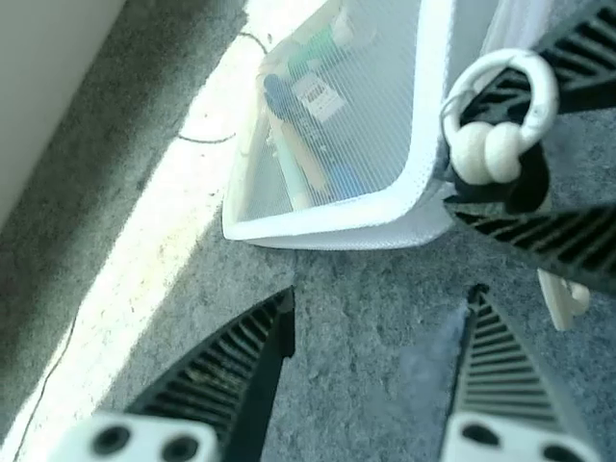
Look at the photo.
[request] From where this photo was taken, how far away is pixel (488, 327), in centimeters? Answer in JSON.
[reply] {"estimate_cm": 9}
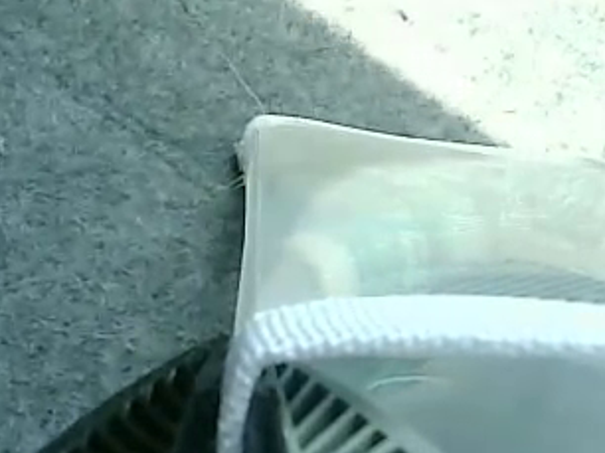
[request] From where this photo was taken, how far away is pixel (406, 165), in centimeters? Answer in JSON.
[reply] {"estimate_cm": 31}
